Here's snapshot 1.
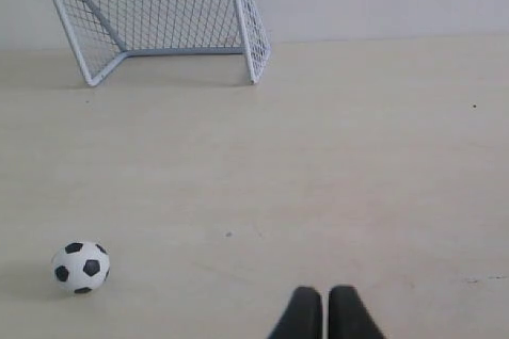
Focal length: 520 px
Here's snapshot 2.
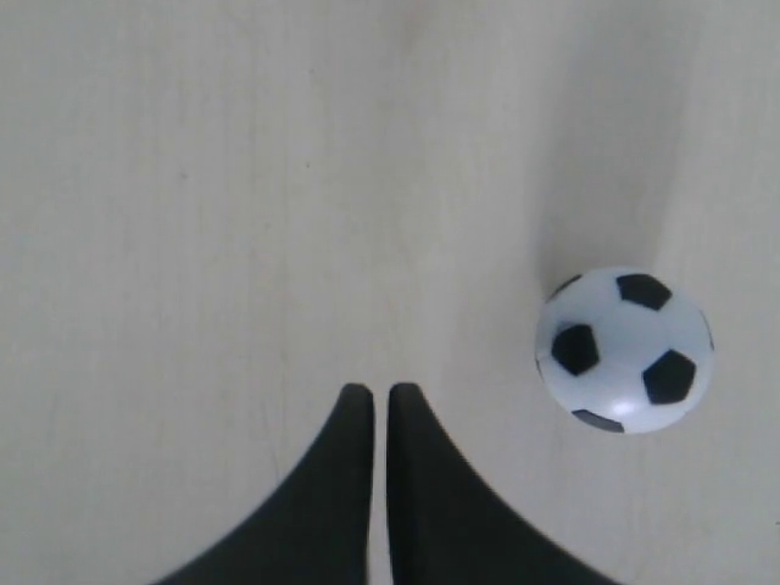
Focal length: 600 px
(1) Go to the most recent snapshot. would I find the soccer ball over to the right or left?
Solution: right
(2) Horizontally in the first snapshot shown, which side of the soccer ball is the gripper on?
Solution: right
